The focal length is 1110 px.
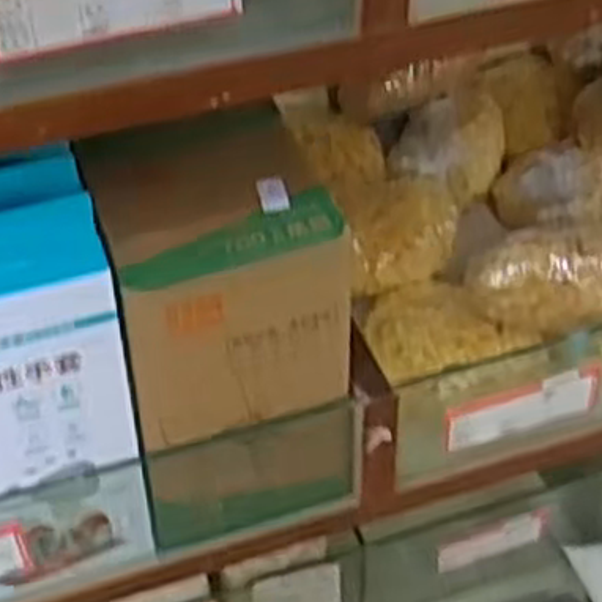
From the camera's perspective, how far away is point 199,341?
500mm

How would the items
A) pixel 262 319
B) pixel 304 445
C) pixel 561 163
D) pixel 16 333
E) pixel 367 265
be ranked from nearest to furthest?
pixel 16 333
pixel 262 319
pixel 304 445
pixel 367 265
pixel 561 163

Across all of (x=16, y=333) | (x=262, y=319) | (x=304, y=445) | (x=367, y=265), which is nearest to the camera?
(x=16, y=333)

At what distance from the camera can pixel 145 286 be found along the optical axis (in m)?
0.471

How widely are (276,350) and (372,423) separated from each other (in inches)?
2.97

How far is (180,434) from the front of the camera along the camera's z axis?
1.770 ft

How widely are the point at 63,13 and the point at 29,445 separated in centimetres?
21.2

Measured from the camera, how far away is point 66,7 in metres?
0.376

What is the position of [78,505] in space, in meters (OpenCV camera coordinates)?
(-0.107, 0.097, 0.540)

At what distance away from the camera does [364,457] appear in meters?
0.580

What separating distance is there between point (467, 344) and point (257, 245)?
0.599ft

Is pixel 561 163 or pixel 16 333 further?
pixel 561 163

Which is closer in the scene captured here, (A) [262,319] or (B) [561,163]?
(A) [262,319]

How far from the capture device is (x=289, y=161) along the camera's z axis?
1.826 feet

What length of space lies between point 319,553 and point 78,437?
0.353 meters

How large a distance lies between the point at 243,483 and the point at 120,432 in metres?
0.084

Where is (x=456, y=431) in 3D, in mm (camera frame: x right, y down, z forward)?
(83, 69, 605)

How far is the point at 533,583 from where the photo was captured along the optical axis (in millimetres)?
912

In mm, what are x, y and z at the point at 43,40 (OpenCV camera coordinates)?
(-90, -91, 381)

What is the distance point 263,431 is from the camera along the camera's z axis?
1.850 feet

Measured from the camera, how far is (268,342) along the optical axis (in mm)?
514

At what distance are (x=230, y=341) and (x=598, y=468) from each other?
1.571ft

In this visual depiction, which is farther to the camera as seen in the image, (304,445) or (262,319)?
(304,445)
